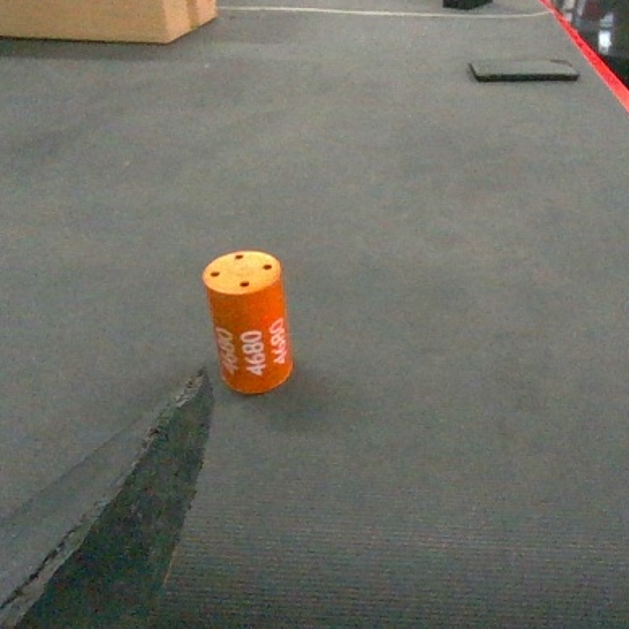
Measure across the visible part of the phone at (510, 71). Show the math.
Physical span ~ 17.2 cm
Edges: (471, 71), (576, 71)
Apparent span = 576 - 471 = 105 px
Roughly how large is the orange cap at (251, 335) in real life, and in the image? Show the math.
Physical span ~ 8.9 cm
Edges: (238, 253), (261, 392)
Apparent span = sqrt((261 - 238)**2 + (392 - 253)**2) = 141 px
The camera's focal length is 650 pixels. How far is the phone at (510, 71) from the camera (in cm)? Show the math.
Depth = focal length * physical span / apparent span = 650 * 17.2 / 105 = 106.5 cm
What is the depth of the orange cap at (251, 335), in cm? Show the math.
Depth = focal length * physical span / apparent span = 650 * 8.9 / 141 = 41.0 cm
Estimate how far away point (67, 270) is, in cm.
53.1
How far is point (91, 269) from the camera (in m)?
0.53
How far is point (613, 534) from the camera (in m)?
0.34
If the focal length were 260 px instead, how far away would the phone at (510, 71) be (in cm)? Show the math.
Depth = focal length * physical span / apparent span = 260 * 17.2 / 105 = 42.6 cm
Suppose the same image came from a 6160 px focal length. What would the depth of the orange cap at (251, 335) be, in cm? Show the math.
Depth = focal length * physical span / apparent span = 6160 * 8.9 / 141 = 388.8 cm
